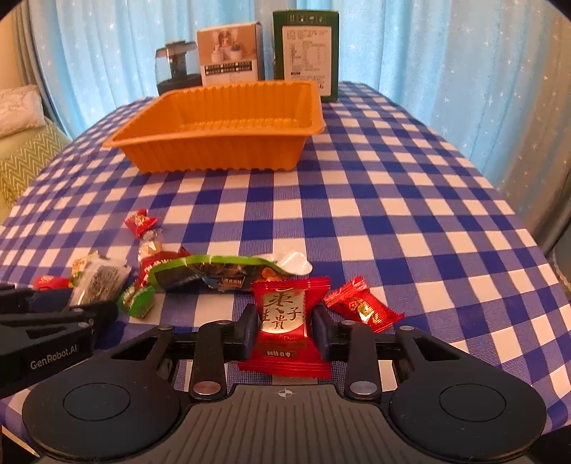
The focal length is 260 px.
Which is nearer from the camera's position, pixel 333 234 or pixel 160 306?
pixel 160 306

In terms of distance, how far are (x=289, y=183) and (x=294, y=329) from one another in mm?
206

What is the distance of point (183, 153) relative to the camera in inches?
11.44

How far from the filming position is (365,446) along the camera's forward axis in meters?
0.039

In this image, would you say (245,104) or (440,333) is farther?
(245,104)

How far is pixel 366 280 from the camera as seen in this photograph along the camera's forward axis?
20.1 centimetres

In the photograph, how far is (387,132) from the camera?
1.287 ft

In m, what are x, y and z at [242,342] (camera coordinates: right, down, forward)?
(-0.015, 0.033, 0.089)

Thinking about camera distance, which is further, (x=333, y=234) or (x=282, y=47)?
(x=282, y=47)

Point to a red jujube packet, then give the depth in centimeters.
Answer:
[284,321], 12.4 centimeters

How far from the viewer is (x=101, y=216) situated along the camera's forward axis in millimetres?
271

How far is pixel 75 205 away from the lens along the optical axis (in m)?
0.294

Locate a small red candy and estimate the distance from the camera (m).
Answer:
(364, 305), 0.165 m

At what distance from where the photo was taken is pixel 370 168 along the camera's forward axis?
0.314m

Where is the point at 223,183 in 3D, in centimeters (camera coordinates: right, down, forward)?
(-7.1, -7.4, 30.0)

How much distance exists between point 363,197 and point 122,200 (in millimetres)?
290

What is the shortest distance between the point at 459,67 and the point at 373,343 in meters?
0.916

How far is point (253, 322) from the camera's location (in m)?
0.111

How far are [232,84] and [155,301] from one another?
379mm
